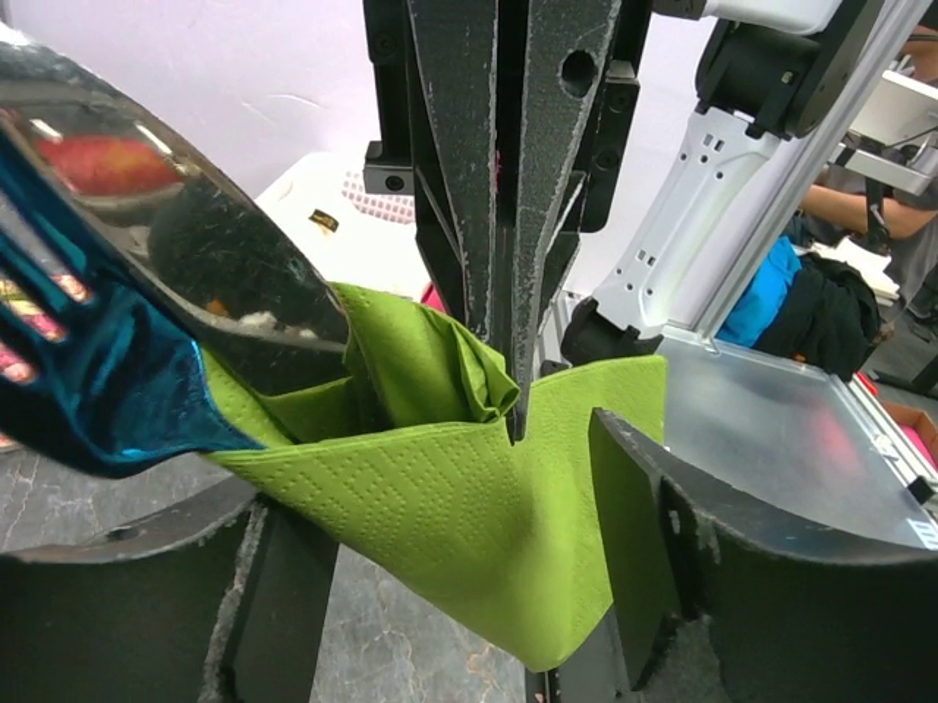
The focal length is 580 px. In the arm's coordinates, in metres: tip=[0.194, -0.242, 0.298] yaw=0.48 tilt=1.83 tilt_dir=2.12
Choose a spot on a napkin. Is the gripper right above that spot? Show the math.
Napkin: pixel (441, 500)
Going straight down, the gripper lands at: (470, 425)
Offset right in the image ≈ -0.009 m
Offset up in the image ≈ -0.036 m
Image right, in the arm's axes = (cos(yaw), sin(yaw)) = (cos(0.48), sin(0.48)) = (0.887, 0.462)
Image up, in the arm's axes = (-sin(yaw), cos(yaw)) = (-0.462, 0.887)
Move = offset right × image right + offset up × image up = -0.009 × (0.887, 0.462) + (-0.036) × (-0.462, 0.887) = (0.009, -0.036) m
Target = tip + move = (0.194, -0.242) + (0.009, -0.036) = (0.203, -0.278) m
Length of the move = √(0.009² + (-0.036)²) = 0.037 m
Lined up (within 0.02 m)? 0.037 ≥ 0.02, so no
